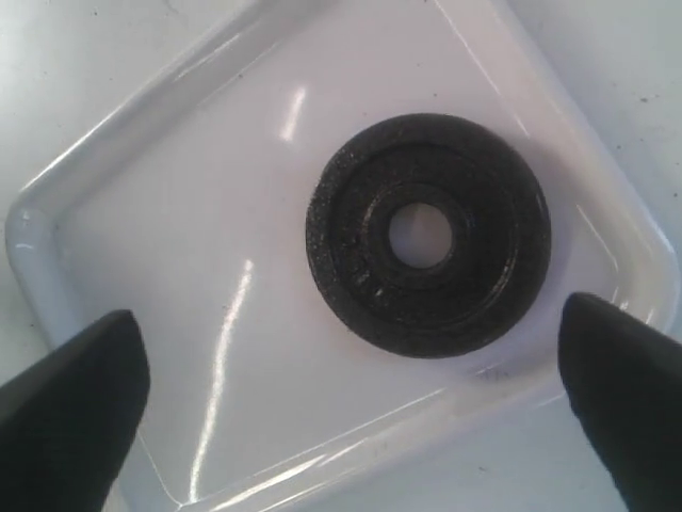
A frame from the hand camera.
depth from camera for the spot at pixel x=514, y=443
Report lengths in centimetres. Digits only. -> 20.4
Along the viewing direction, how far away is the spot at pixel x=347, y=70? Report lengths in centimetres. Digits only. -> 23.1
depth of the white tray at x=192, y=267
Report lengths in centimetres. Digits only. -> 25.2
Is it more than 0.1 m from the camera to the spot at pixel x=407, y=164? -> yep
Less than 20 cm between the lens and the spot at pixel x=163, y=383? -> nope
